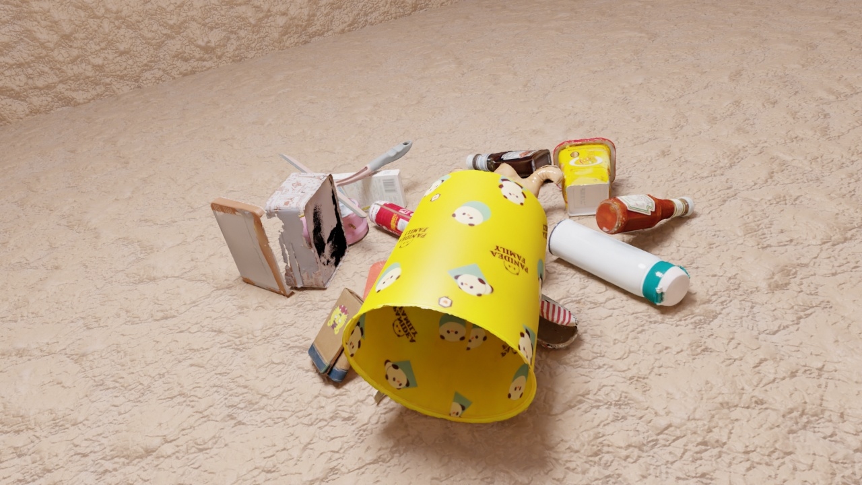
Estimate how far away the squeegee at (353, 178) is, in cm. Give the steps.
Edges: (280, 156), (412, 142)
Physical size across the line of sight: about 26.6 cm
Size in the image = sqrt((412 - 280)^2 + (156 - 142)^2) = 133 px
Focal length: about 620 px
Distance from the camera = focal length * physical size / size in the image = 620 * 26.6 / 133 = 124.0 cm
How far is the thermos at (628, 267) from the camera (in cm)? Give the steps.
Edges: (550, 233), (686, 294)
Physical size across the line of sight: about 23.1 cm
Size in the image = sqrt((686 - 550)^2 + (294 - 233)^2) = 149 px
Distance from the camera = focal length * physical size / size in the image = 620 * 23.1 / 149 = 96.1 cm
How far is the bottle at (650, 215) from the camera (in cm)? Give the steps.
Edges: (595, 218), (693, 203)
Physical size across the line of sight: about 16.5 cm
Size in the image = sqrt((693 - 595)^2 + (218 - 203)^2) = 99 px
Distance from the camera = focal length * physical size / size in the image = 620 * 16.5 / 99 = 103.3 cm
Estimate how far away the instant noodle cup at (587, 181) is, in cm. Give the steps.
Edges: (583, 138), (583, 215)
Physical size across the line of sight: about 14.4 cm
Size in the image = 215 - 138 = 77 px
Distance from the camera = focal length * physical size / size in the image = 620 * 14.4 / 77 = 115.9 cm
